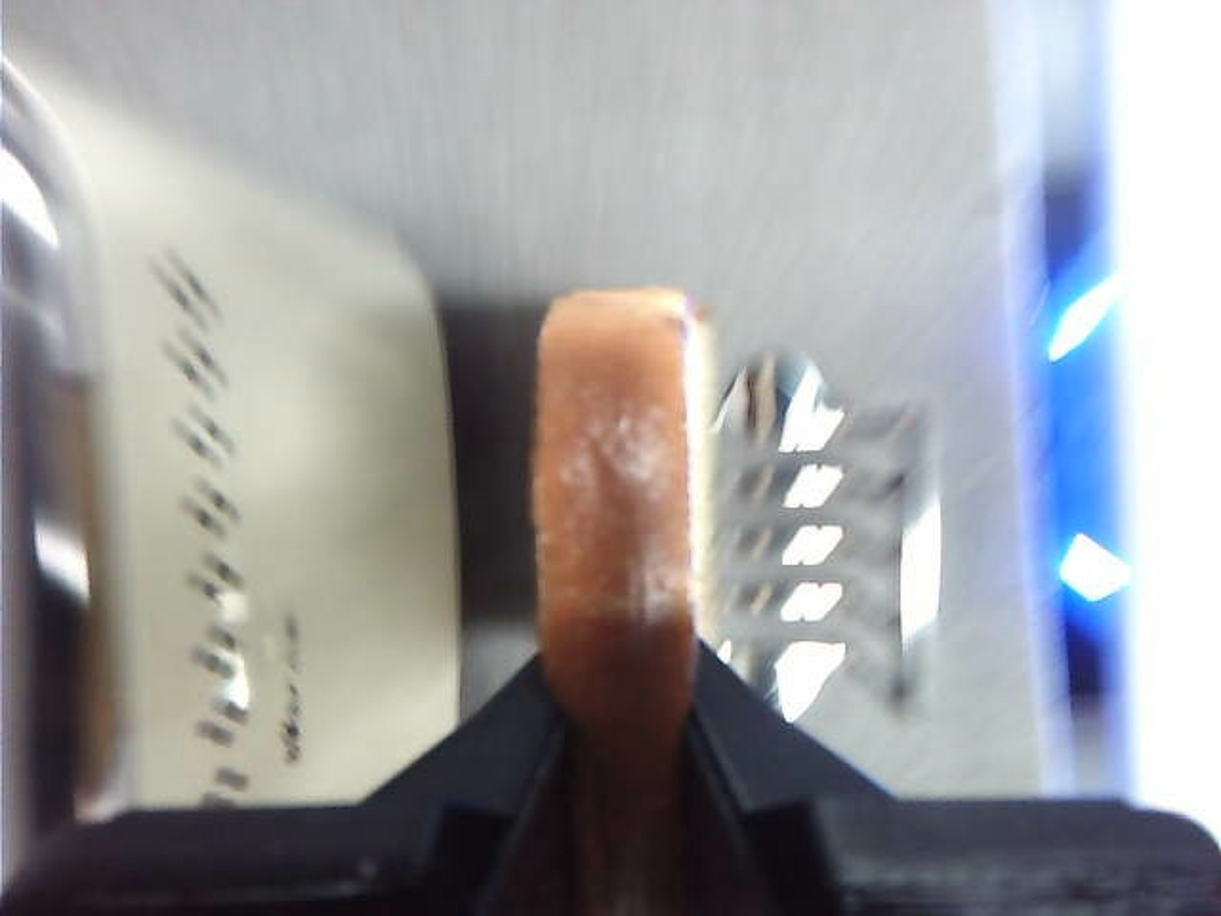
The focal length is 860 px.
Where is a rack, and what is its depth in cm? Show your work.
Location: (821, 537)
Endpoints: (821, 689), (831, 395)
Size in pixels = √((831 - 821)² + (689 - 395)²) = 294 px
Physical size ≈ 9.8 cm
Distance from the camera = focal length · physical size / size in pixels = 860 · 9.8 / 294 = 28.7 cm
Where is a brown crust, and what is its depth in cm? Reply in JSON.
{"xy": [615, 479], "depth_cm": 9.2}
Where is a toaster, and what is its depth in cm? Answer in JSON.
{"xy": [269, 518], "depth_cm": 18.7}
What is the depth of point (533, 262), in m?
0.30
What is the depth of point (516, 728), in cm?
9.3
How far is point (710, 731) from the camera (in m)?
0.09
